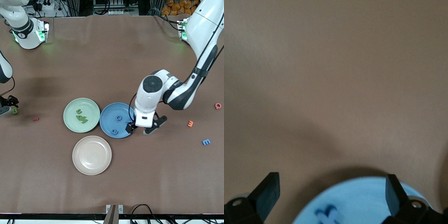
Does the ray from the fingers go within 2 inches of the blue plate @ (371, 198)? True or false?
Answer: false
